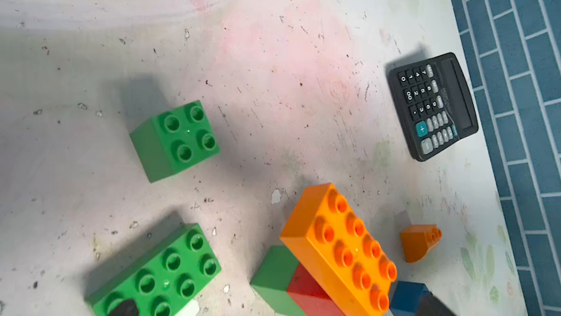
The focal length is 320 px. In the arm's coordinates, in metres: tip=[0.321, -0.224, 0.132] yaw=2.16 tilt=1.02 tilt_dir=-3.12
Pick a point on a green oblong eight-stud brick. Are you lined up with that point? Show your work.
Green oblong eight-stud brick: pixel (155, 276)
Going straight down, the gripper lands at: (152, 276)
Offset right in the picture ≈ 0.002 m
Offset up in the picture ≈ 0.000 m
Picture right, in the arm's axes = (cos(yaw), sin(yaw)) = (cos(2.16), sin(2.16)) = (-0.556, 0.831)
Picture up, in the arm's axes = (-sin(yaw), cos(yaw)) = (-0.831, -0.556)
Move = offset right × picture right + offset up × picture up = 0.002 × (-0.556, 0.831) + 0.000 × (-0.831, -0.556) = (-0.001, 0.002) m
New position = tip + move = (0.321, -0.224) + (-0.001, 0.002) = (0.320, -0.222) m
Distance to move = √((-0.001)² + 0.002²) = 0.002 m
Lined up (within 0.02 m)? 0.002 < 0.02, so yes
